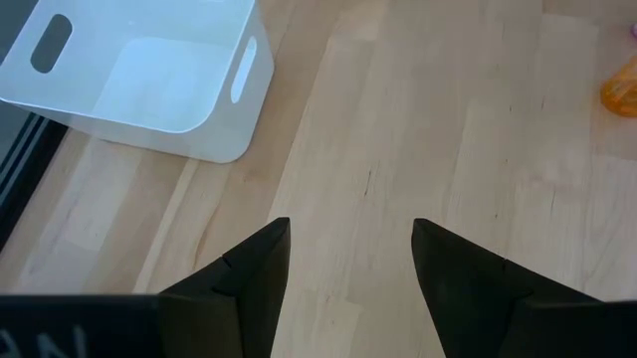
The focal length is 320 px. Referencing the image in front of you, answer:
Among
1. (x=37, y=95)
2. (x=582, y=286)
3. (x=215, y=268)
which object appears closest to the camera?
(x=215, y=268)

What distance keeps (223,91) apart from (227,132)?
3.6 centimetres

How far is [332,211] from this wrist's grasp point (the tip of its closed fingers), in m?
0.160

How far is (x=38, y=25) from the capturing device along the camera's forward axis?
0.898 feet

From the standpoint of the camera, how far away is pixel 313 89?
308mm

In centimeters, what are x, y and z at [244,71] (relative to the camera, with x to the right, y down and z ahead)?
(-6.3, -9.1, 26.4)

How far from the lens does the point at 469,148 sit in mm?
270

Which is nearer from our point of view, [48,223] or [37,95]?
[37,95]

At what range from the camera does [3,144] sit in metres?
0.311

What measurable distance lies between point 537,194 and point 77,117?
36.1 centimetres

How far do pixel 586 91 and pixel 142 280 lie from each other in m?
0.411

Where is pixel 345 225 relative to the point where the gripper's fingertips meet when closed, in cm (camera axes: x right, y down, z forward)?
(1.0, 1.6, 15.5)

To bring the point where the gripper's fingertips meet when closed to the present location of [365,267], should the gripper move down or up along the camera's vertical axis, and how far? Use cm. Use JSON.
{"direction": "down", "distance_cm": 4.8}

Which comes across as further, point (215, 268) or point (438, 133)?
point (438, 133)

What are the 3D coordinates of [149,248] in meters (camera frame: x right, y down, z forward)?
(-0.151, 0.058, 0.282)

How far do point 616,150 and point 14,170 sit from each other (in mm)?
531

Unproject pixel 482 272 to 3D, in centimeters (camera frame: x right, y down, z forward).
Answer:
(3.4, 1.9, 6.8)

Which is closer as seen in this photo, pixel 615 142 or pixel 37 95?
pixel 615 142

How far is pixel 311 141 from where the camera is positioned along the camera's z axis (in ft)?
0.957

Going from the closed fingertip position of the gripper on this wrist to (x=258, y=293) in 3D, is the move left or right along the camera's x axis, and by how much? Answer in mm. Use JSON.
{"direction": "left", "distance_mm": 25}

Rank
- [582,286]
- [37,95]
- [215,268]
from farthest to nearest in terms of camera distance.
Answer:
[37,95]
[582,286]
[215,268]

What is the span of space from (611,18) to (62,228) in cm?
54.0

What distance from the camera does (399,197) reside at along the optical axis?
0.266 metres

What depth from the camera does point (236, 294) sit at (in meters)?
0.063

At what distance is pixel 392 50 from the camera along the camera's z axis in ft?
1.015

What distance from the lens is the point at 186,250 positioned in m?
0.277

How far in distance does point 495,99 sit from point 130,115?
0.347m
